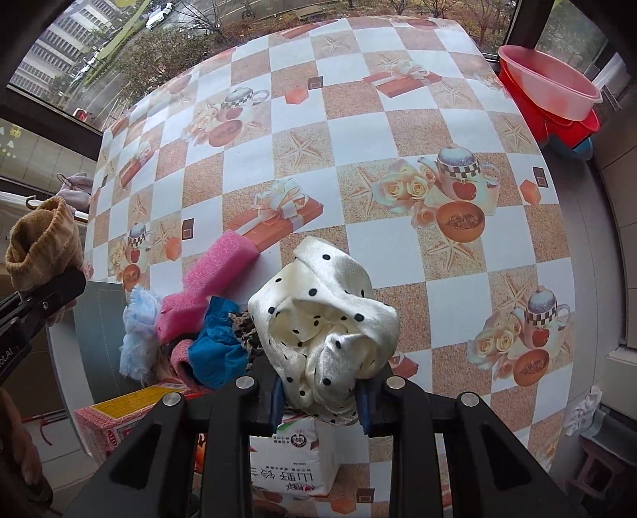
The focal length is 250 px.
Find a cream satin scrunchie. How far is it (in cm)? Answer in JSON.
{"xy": [324, 318], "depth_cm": 8.1}
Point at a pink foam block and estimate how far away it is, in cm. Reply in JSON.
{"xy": [211, 279], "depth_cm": 20.3}
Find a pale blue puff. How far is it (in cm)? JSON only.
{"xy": [137, 330], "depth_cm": 20.3}
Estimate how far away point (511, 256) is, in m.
0.19
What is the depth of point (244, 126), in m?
0.26
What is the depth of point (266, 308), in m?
0.09
